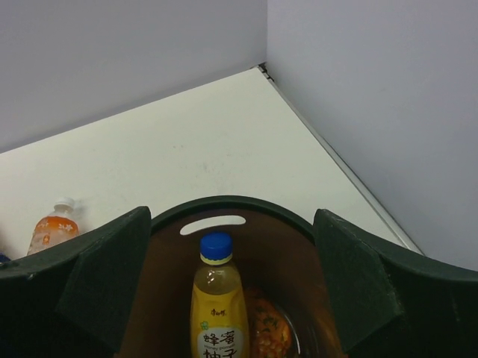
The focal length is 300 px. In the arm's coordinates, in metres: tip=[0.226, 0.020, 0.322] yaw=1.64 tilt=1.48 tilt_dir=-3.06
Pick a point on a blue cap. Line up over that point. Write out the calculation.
Blue cap: at (216, 244)
Where the gripper would land: (251, 310)
Gap right in the picture ≈ -0.026 m
Gap up in the picture ≈ 0.035 m
Picture right, in the arm's axes = (cos(yaw), sin(yaw)) = (cos(1.64), sin(1.64)) = (-0.069, 0.998)
Picture up, in the arm's axes = (-sin(yaw), cos(yaw)) = (-0.998, -0.069)
Move = gap right × picture right + gap up × picture up = -0.026 × (-0.069, 0.998) + 0.035 × (-0.998, -0.069) = (-0.033, -0.028) m
Target = tip + move = (0.226, 0.020) + (-0.033, -0.028) = (0.193, -0.008) m
Length of the move = √((-0.033)² + (-0.028)²) = 0.043 m
Lined up to begin with (within 0.02 m)? 0.043 ≥ 0.02, so no
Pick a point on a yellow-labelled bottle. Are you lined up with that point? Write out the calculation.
Yellow-labelled bottle: at (219, 327)
Where the gripper would land: (251, 310)
Gap right in the picture ≈ -0.029 m
Gap up in the picture ≈ -0.026 m
Picture right, in the arm's axes = (cos(yaw), sin(yaw)) = (cos(1.64), sin(1.64)) = (-0.069, 0.998)
Picture up, in the arm's axes = (-sin(yaw), cos(yaw)) = (-0.998, -0.069)
Move = gap right × picture right + gap up × picture up = -0.029 × (-0.069, 0.998) + (-0.026) × (-0.998, -0.069) = (0.028, -0.027) m
Target = tip + move = (0.226, 0.020) + (0.028, -0.027) = (0.254, -0.007) m
Length of the move = √(0.028² + (-0.027)²) = 0.039 m
Lined up (within 0.02 m)? 0.039 ≥ 0.02, so no
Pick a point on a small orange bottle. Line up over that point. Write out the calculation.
Small orange bottle: at (57, 227)
Where the gripper would land: (251, 310)
Gap right in the picture ≈ -0.307 m
Gap up in the picture ≈ 0.132 m
Picture right, in the arm's axes = (cos(yaw), sin(yaw)) = (cos(1.64), sin(1.64)) = (-0.069, 0.998)
Picture up, in the arm's axes = (-sin(yaw), cos(yaw)) = (-0.998, -0.069)
Move = gap right × picture right + gap up × picture up = -0.307 × (-0.069, 0.998) + 0.132 × (-0.998, -0.069) = (-0.111, -0.315) m
Target = tip + move = (0.226, 0.020) + (-0.111, -0.315) = (0.115, -0.295) m
Length of the move = √((-0.111)² + (-0.315)²) = 0.334 m
Lined up to begin with (within 0.02 m)? 0.334 ≥ 0.02, so no
